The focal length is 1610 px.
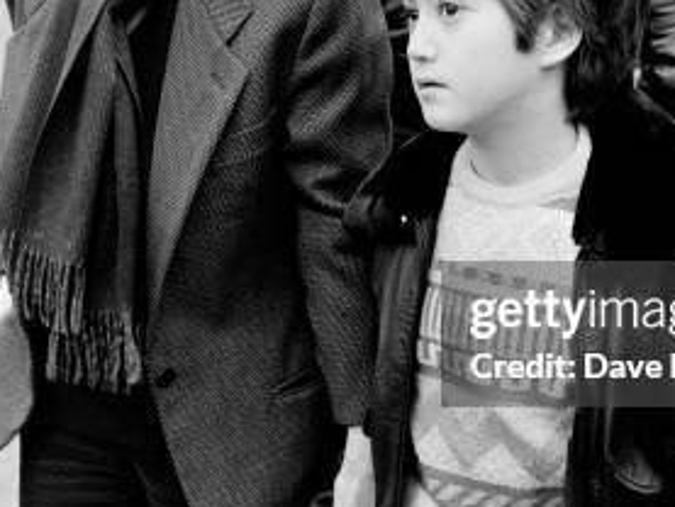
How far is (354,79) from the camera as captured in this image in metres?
2.15

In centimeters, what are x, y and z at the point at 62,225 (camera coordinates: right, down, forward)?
(-36, -4, 213)

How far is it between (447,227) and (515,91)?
203 mm

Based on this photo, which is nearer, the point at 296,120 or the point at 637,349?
the point at 637,349

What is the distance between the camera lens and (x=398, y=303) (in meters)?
1.99

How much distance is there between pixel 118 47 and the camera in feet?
7.01

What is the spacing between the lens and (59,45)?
2170mm

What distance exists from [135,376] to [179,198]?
0.25 metres

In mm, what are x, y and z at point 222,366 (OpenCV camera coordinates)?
(-153, 150, 2161)

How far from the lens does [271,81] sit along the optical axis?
211 centimetres

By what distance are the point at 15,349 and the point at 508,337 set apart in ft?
2.47

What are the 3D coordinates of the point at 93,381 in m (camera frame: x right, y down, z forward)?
(-0.33, 0.17, 2.19)

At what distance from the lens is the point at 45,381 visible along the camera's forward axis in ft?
7.41

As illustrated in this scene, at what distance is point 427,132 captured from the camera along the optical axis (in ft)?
6.62

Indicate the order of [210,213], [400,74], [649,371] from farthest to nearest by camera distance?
[400,74]
[210,213]
[649,371]

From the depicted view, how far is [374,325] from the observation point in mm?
2128

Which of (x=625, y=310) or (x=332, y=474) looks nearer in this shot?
(x=625, y=310)

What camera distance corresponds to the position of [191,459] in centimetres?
214

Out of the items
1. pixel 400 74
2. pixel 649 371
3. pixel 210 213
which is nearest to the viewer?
pixel 649 371

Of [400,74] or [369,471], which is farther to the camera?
[400,74]

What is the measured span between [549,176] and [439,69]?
0.19 m

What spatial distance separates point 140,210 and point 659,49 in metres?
1.69

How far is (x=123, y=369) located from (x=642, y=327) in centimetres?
73
